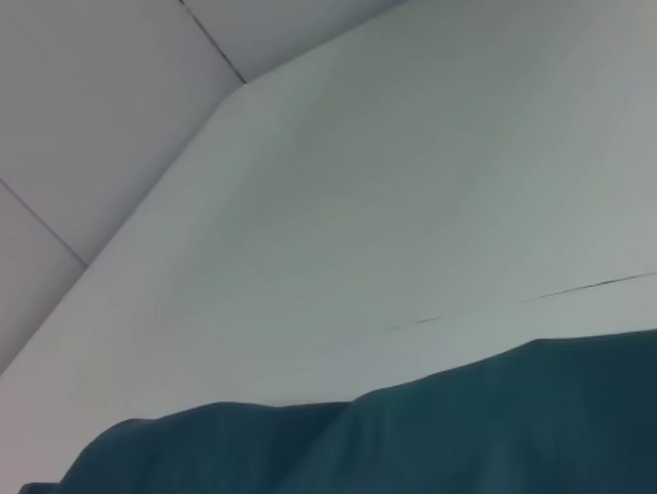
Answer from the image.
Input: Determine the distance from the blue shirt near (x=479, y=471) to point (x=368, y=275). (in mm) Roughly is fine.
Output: around 235 mm
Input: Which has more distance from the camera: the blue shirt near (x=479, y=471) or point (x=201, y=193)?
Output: point (x=201, y=193)
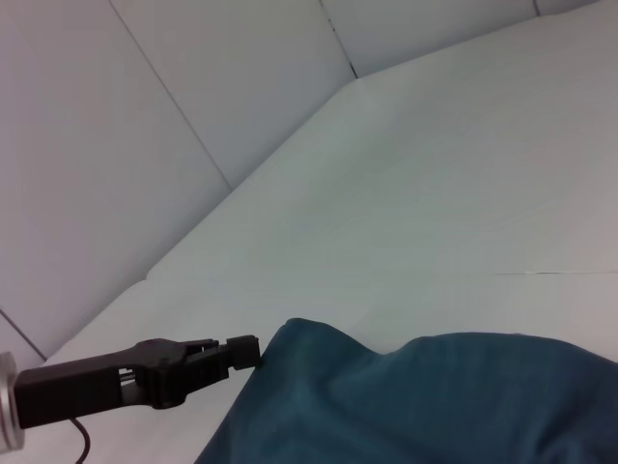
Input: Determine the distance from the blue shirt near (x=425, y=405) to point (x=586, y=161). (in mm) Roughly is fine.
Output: around 274 mm
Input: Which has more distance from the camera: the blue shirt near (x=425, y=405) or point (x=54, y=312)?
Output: point (x=54, y=312)
